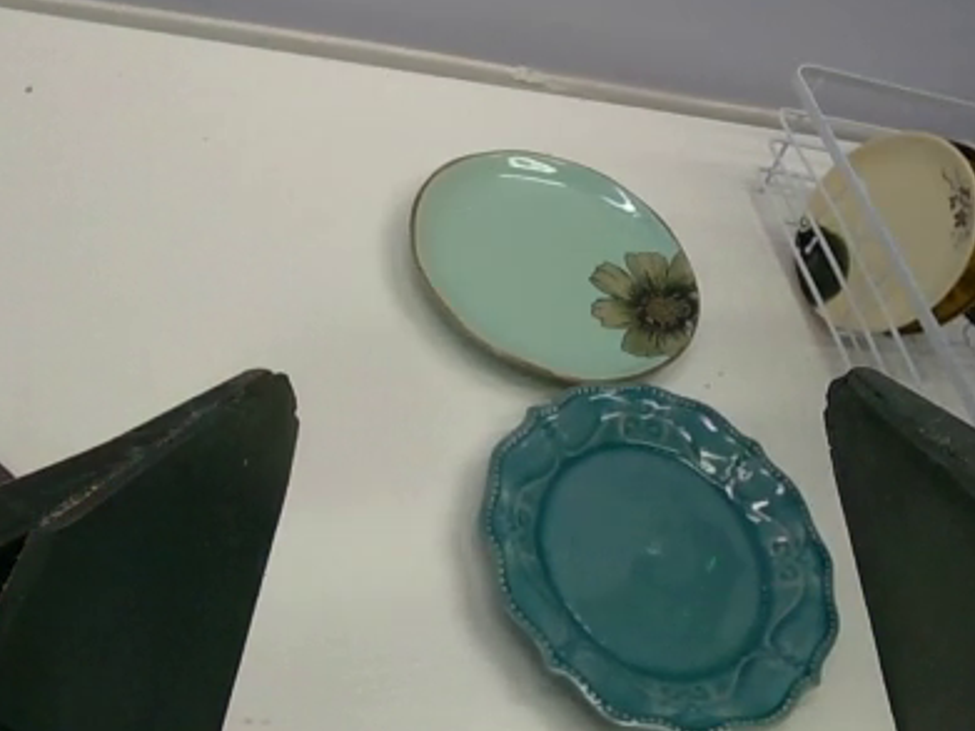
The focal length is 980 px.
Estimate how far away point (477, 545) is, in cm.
49.1
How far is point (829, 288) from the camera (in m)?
0.720
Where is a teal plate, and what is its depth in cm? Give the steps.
Location: (659, 555)
Endpoints: (517, 430), (800, 693)
Span in pixels = √((800 − 517)² + (693 − 430)²) = 386 px
Real span ≈ 19.5 cm
Depth = focal length × real span ÷ span in pixels = 980 × 19.5 ÷ 386 = 49.5 cm
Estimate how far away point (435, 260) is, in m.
0.595
